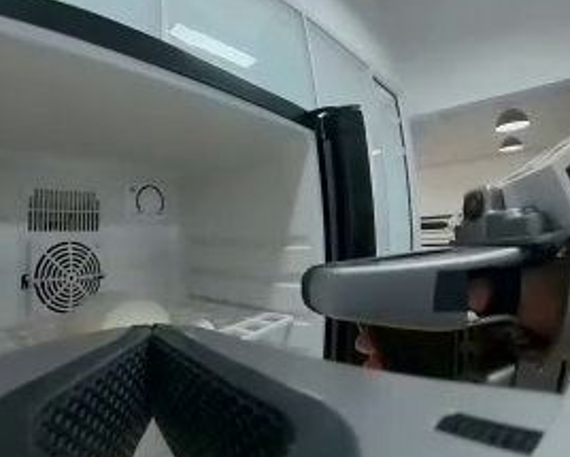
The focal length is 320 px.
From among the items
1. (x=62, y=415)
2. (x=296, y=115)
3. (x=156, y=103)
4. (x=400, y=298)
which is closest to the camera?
(x=62, y=415)

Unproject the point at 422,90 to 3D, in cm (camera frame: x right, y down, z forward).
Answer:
(151.1, -135.8, 334.5)

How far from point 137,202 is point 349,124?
260 millimetres

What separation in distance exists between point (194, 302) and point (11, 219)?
0.818ft

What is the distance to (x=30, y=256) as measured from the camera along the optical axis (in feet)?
0.81

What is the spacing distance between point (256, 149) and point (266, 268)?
0.13 metres

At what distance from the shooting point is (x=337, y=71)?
2144 millimetres

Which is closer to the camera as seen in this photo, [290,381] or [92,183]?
[290,381]

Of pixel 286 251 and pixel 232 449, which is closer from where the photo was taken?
pixel 232 449

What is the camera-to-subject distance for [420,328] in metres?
0.14

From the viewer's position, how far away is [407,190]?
11.181 ft

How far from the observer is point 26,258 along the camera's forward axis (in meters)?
0.24

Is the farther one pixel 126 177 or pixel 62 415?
pixel 126 177

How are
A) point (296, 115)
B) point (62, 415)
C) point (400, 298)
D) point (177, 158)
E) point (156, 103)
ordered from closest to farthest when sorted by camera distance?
point (62, 415)
point (400, 298)
point (156, 103)
point (296, 115)
point (177, 158)

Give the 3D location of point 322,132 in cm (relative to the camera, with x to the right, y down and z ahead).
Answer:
(4.1, -9.7, 33.7)

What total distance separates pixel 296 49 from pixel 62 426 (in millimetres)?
1951

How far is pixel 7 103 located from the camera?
132 mm

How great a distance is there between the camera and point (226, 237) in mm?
387

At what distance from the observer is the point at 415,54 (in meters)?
3.30

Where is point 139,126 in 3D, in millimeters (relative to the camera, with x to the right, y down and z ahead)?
(-112, -81, 227)

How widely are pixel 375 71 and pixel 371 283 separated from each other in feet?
10.37

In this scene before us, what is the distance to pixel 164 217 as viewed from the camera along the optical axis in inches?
15.84

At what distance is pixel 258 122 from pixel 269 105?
17mm
